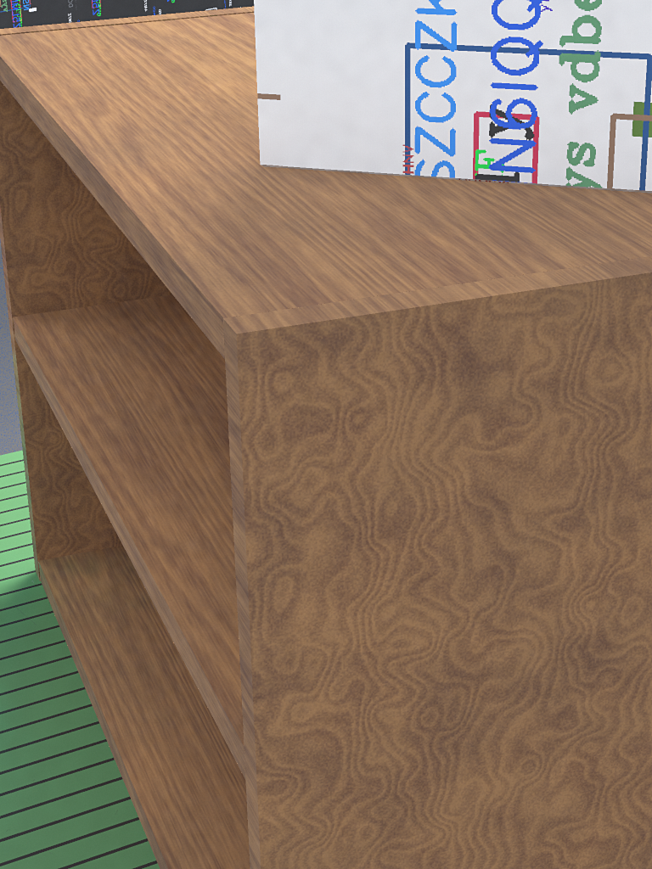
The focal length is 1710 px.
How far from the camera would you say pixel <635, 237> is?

Its depth is about 19.4in.

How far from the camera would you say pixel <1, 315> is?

Its depth is about 131.9in.

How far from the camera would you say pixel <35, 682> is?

Its depth is about 31.4in.

